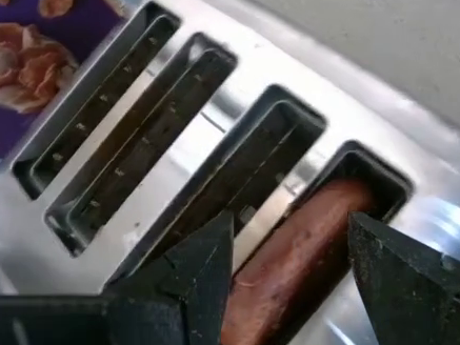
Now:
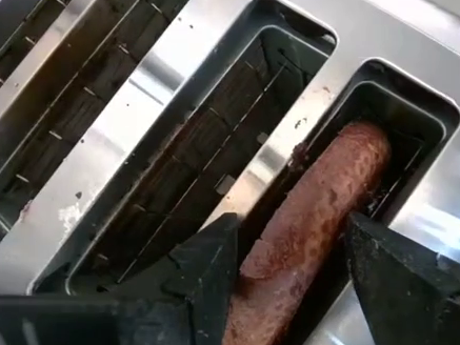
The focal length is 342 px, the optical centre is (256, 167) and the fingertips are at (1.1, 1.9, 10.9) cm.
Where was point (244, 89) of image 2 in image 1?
[263, 145]
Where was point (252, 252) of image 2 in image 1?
[245, 268]
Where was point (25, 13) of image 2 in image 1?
[103, 78]
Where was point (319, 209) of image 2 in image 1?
[296, 243]
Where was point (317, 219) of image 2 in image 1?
[294, 250]
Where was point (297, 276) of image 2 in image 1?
[277, 288]
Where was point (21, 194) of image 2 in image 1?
[90, 214]
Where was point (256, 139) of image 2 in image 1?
[274, 178]
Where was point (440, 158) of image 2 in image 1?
[401, 215]
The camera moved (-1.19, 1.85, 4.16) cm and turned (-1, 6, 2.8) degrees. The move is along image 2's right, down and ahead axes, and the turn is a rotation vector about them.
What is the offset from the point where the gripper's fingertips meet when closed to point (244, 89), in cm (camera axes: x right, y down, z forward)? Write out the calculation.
In image 1: (263, 145)
Lens distortion: small
Without the rotation = (263, 145) rotated by (1, -6, -2.8) degrees = (226, 139)
Disparity in y = 139 - 89 = 50 px
Pixels from centre = 139 - 167 = -28 px
Depth = (focal length × move down - pixels from centre × move ahead) / disparity = (342 × 1.85 - (-28) × 4.16) / 50 = (632.7 - (-116.48)) / 50 = 749.18 / 50 = 15.0 cm
Right of the camera = (x - centre x) × depth / focal length = (244 - 256) × 15.0 / 342 = -0.5 cm
Down from the camera = (y - centre y) × depth / focal length = (89 - 167) × 15.0 / 342 = -3.4 cm
From the fingertips = (right, down, depth) - fingertips = (-0.5, -3.4, 15.0) - (1.1, 1.9, 10.9) = (-1.6, -5.3, 4.1) cm
Is that point where the fingertips would close? no
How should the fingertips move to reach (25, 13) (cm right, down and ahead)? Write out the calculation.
In image 1: (103, 78)
Lens distortion: small
Without the rotation = (103, 78) rotated by (1, -6, -2.8) degrees = (52, 75)
Disparity in y = 75 - 13 = 62 px
Pixels from centre = 75 - 167 = -92 px
Depth = (focal length × move down - pixels from centre × move ahead) / disparity = (342 × 1.85 - (-92) × 4.16) / 62 = (632.7 - (-382.72)) / 62 = 1015.42 / 62 = 16.4 cm
Right of the camera ≈ -11.2 cm
Down from the camera ≈ -7.6 cm
From the fingertips = (right, down, depth) - fingertips = (-11.2, -7.6, 16.4) - (1.1, 1.9, 10.9) = (-12.3, -9.5, 5.5) cm
Is that point where the fingertips would close? no
